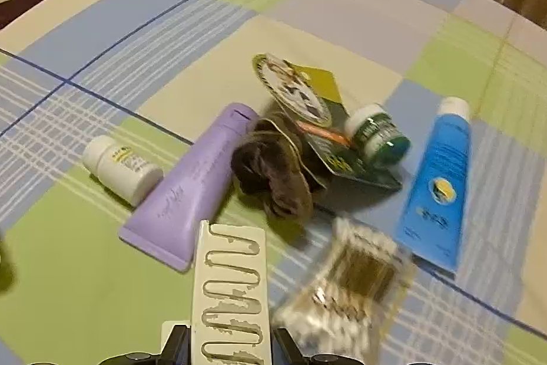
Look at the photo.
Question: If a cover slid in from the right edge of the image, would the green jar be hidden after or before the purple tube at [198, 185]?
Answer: before

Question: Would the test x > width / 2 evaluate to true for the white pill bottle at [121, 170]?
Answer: no

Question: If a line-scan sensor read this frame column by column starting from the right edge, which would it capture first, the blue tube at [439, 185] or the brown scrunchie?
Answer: the blue tube

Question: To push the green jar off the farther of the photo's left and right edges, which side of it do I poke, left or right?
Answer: right

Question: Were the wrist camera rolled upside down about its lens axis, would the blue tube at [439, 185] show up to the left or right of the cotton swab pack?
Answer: left

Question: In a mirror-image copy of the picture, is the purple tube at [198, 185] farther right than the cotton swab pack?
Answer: yes

